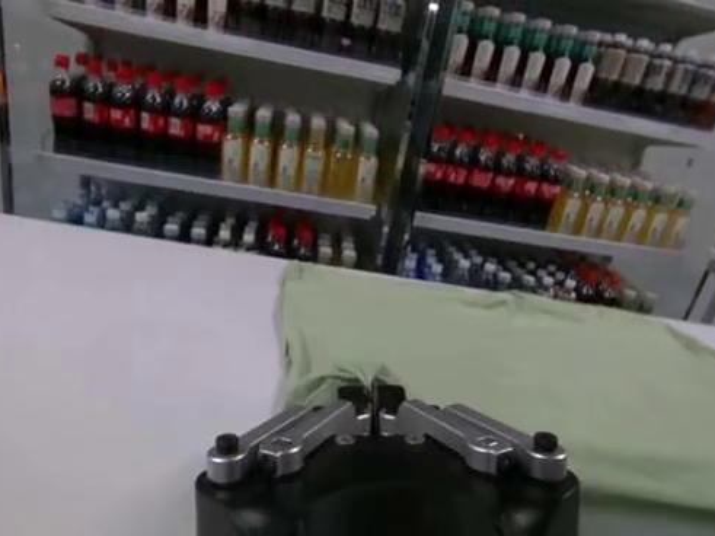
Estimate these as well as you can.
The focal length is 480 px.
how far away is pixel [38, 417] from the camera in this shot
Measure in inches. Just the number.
11.7
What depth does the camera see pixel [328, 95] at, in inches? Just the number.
60.2
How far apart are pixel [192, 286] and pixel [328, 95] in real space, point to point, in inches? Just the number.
46.2
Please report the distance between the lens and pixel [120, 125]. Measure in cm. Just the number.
121.5
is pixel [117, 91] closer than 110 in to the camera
Yes
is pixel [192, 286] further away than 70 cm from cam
No
